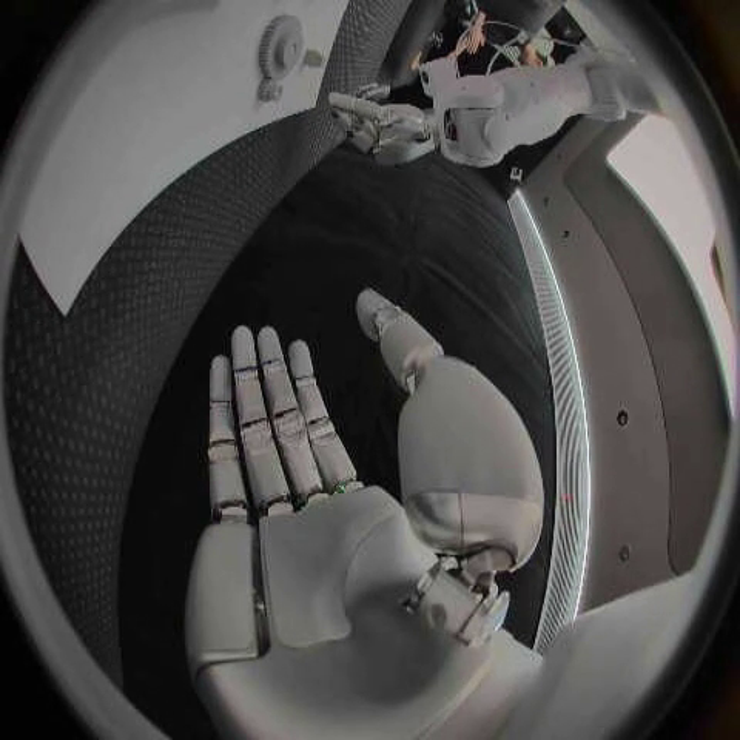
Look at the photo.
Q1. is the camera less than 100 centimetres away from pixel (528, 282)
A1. no

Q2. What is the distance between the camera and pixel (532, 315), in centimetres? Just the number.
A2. 125.9

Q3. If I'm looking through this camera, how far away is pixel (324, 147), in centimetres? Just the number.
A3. 37.1

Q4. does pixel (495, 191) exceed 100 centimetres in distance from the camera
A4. yes

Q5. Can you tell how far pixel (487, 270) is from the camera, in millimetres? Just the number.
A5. 1124

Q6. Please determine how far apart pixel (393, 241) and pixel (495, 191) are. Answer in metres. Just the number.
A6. 2.139

